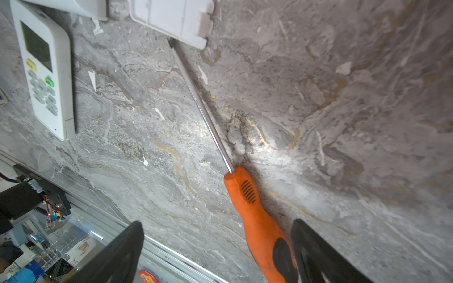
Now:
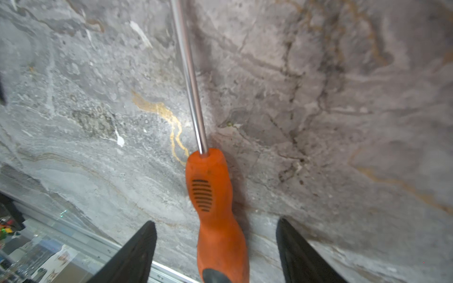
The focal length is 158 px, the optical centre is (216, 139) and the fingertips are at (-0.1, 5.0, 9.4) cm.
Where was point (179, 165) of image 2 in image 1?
[179, 180]
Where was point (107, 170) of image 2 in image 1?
[136, 178]
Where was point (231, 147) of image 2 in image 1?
[206, 173]
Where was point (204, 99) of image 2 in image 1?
[191, 147]
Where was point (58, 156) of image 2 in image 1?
[105, 166]
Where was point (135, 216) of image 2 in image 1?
[152, 210]
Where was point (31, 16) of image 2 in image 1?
[103, 96]
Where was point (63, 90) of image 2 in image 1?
[115, 131]
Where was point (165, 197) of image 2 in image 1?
[171, 198]
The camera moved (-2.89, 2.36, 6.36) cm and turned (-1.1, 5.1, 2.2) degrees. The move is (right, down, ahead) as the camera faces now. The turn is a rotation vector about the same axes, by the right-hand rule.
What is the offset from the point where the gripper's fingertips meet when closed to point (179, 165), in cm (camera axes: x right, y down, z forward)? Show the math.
Match in image 1: (179, 180)
Lens distortion: small, but non-square pixels can throw off triangulation
Depth ≈ 10.0 cm
Right of the camera ≈ -2.3 cm
Down from the camera ≈ 1.5 cm
Offset = (right, down, depth) − fingertips = (-2.3, 1.5, 10.0) − (-0.1, 5.0, 9.4) = (-2.2, -3.5, 0.6) cm
Would closing now pinch that exact spot? no
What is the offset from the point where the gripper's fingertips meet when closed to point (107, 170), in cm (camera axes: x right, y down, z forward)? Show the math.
Match in image 1: (136, 178)
Lens distortion: small
Without the rotation = (136, 178) rotated by (1.1, -5.1, -2.2) degrees = (120, 180)
Shift in x = 120 − 107 = 13 px
Pixels from centre = 120 − 216 = -96 px
Depth = (focal length × move right − pixels from centre × move ahead) / shift = (158 × (-2.89) − (-96) × 6.36) / 13 = (-456.62 − (-610.56)) / 13 = 153.94 / 13 = 11.8 cm
Right of the camera = (x − centre x) × depth / focal length = (107 − 216) × 11.8 / 158 = -8.1 cm
Down from the camera = (y − centre y) × depth / focal length = (170 − 139) × 11.8 / 158 = 2.3 cm
Offset = (right, down, depth) − fingertips = (-8.1, 2.3, 11.8) − (-0.1, 5.0, 9.4) = (-8.0, -2.7, 2.4) cm
Would closing now pinch that exact spot? no
